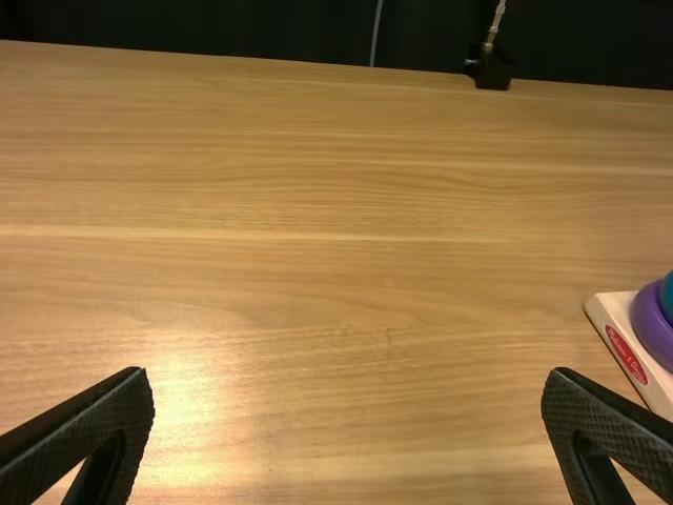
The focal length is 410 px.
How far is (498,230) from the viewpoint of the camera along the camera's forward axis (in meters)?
0.337

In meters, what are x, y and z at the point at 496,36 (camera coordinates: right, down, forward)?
(0.216, -0.295, 0.562)

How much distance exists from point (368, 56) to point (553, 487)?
538 mm

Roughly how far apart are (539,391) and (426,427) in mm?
74

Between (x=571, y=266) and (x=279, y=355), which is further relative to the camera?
(x=571, y=266)

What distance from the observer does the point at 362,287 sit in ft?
0.914

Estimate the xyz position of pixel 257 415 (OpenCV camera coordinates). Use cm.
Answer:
(-4.2, 8.4, 21.0)

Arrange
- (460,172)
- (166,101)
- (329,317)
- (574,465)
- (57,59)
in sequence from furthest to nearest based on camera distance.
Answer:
(57,59) > (166,101) > (460,172) > (329,317) > (574,465)

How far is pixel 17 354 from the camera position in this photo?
220mm

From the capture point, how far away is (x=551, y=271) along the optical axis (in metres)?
0.309

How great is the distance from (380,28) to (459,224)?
34.9 centimetres

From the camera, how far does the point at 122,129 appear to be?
39.1cm

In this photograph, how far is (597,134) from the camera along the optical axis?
48.9 cm

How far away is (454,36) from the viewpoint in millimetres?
561

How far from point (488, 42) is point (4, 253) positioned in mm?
589

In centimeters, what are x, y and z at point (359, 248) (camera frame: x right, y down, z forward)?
(1.4, -0.1, 30.6)

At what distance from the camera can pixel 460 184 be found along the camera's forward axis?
1.248 feet

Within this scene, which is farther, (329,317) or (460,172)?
(460,172)

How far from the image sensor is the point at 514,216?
0.355 meters

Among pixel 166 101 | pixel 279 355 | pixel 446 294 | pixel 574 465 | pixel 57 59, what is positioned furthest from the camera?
pixel 57 59

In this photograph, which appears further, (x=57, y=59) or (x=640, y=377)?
(x=57, y=59)

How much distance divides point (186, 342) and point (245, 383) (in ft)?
0.144

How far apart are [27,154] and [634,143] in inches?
24.90
